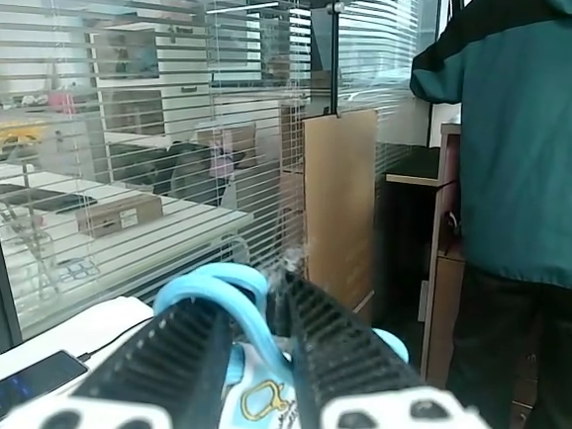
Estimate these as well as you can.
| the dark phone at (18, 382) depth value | 22.5 in |
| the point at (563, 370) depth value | 35.2 in |
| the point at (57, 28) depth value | 26.8 in |
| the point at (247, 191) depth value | 43.9 in |
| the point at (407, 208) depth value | 65.2 in |
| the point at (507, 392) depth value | 40.1 in |
